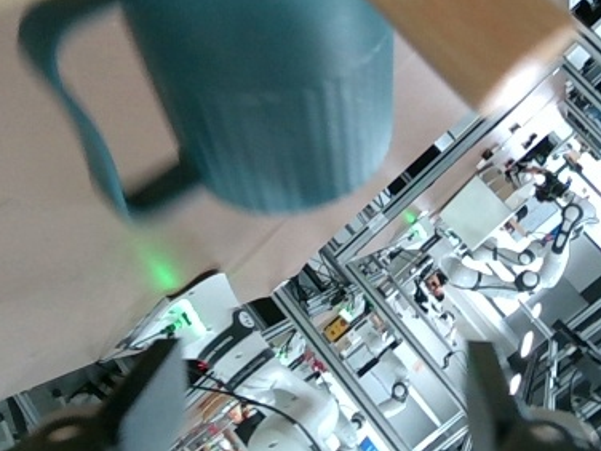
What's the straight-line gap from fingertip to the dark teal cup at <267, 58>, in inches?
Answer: 3.5in
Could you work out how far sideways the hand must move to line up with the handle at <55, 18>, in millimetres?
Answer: left 62mm
